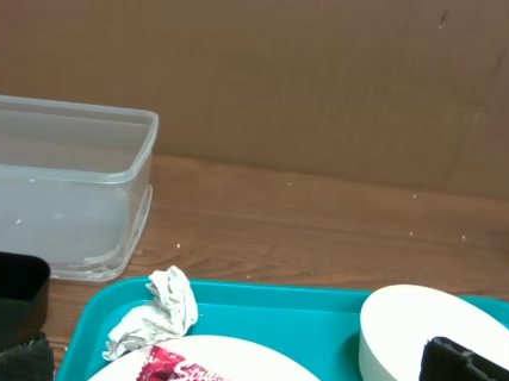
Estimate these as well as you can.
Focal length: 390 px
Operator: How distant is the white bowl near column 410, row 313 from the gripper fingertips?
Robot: Roughly 9.4 inches.
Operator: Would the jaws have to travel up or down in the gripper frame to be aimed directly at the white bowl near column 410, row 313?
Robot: Down.
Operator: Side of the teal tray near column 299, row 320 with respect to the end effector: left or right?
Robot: Right.
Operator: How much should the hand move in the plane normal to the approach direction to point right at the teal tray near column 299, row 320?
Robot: 2.1 inches right, then 6.1 inches down.
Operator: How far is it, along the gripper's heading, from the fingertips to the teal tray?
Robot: Roughly 7.4 inches.
